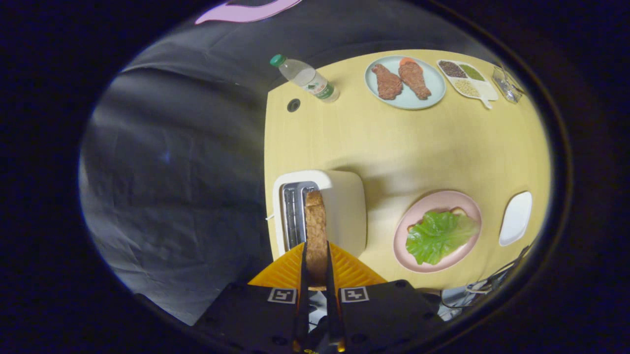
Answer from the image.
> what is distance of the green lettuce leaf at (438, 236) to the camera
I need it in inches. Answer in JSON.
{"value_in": 9.5}
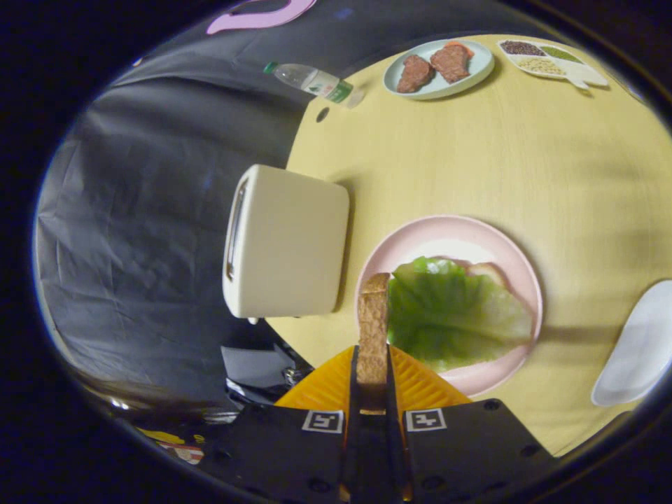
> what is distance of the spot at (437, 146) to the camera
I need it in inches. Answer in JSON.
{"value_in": 9.4}
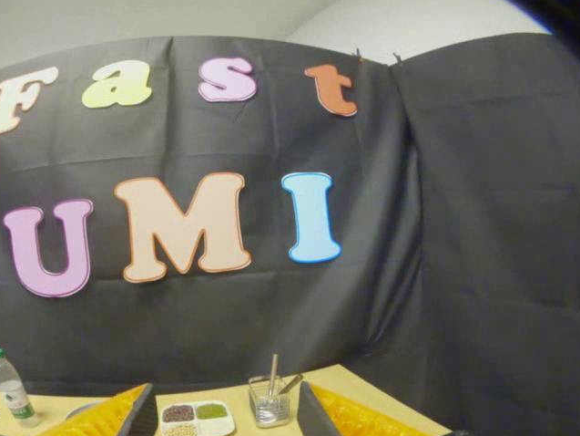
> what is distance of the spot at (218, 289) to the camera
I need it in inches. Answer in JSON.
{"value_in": 28.9}
